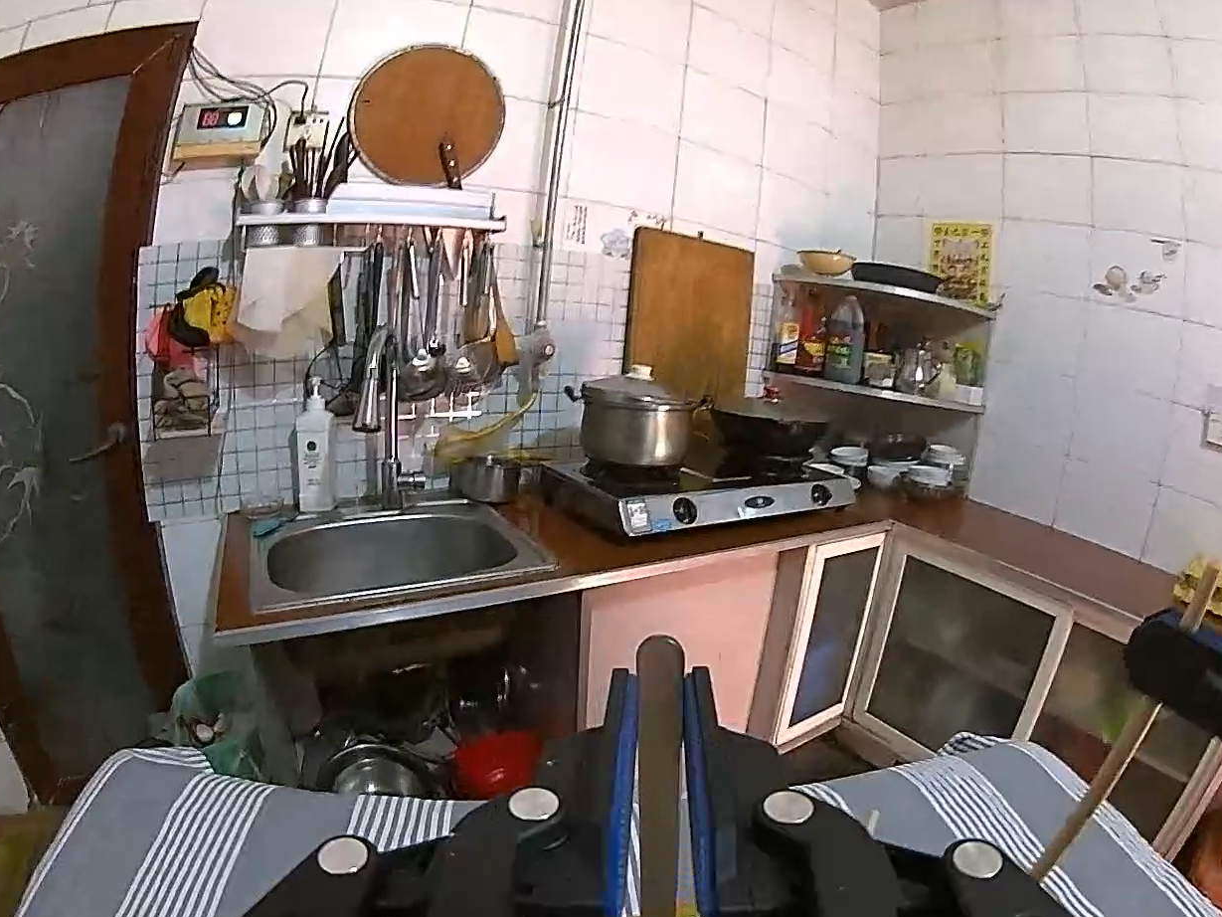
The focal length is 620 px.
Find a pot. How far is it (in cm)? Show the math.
Location: (633, 423)
Endpoints: (580, 438), (699, 402)
Span in the image = √((699 - 580)² + (438 - 402)²) = 124 px
Real span ≈ 25.9 cm
Depth = focal length · real span / span in the image = 620 · 25.9 / 124 = 129.5 cm
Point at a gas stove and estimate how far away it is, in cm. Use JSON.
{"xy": [621, 499], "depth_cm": 113.2}
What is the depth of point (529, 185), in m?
1.279
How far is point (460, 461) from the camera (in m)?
1.366
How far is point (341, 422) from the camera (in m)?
1.204
